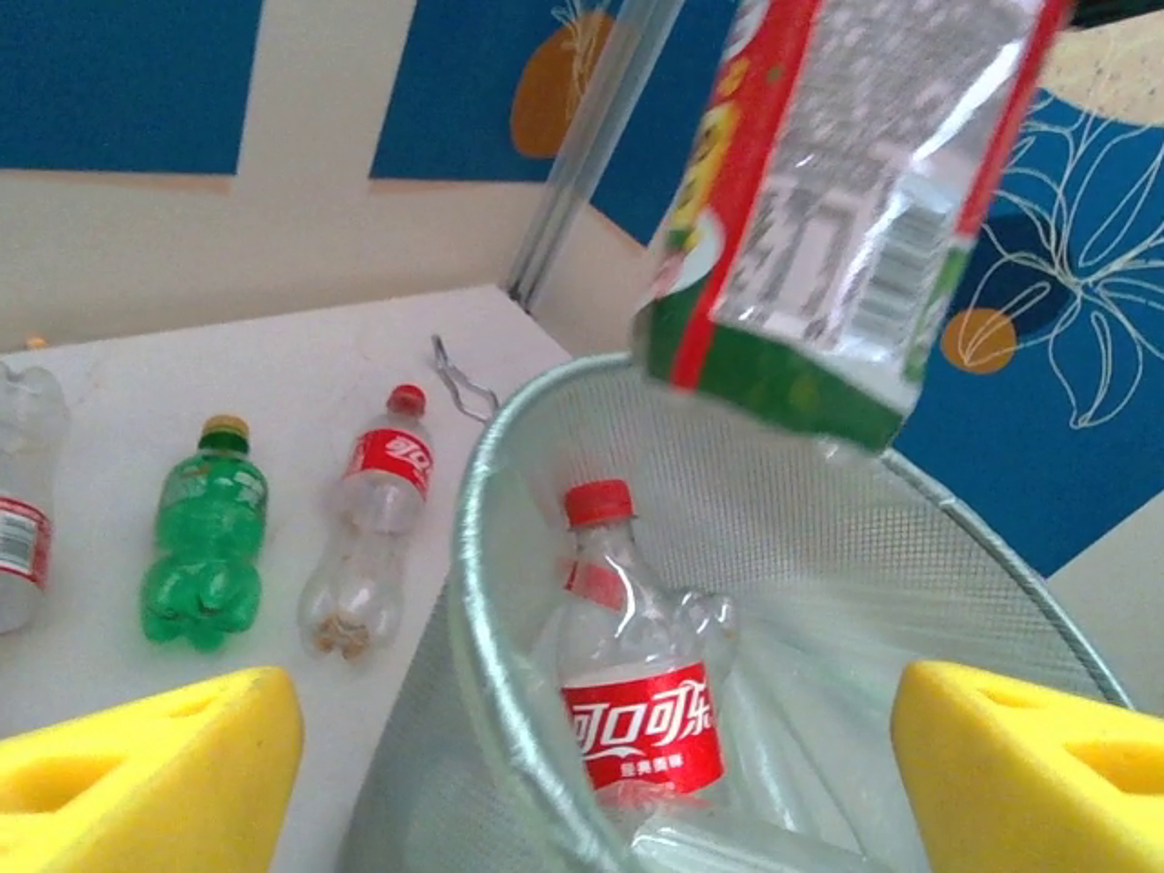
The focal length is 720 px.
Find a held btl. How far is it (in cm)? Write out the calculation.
Location: (855, 200)
Opposite edges: (700, 127), (975, 234)
Span in pixels = √((975 − 700)² + (234 − 127)²) = 295 px
Actual span ≈ 5.6 cm
Depth = focal length × actual span / span in pixels = 720 × 5.6 / 295 = 13.7 cm
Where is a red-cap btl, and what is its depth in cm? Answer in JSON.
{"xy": [628, 672], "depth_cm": 28.4}
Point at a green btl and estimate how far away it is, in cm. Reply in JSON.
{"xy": [204, 548], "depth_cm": 39.7}
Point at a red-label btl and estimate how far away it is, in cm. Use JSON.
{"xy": [373, 528], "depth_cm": 46.6}
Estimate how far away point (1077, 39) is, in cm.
55.1
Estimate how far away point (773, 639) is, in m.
0.355
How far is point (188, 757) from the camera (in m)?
0.070
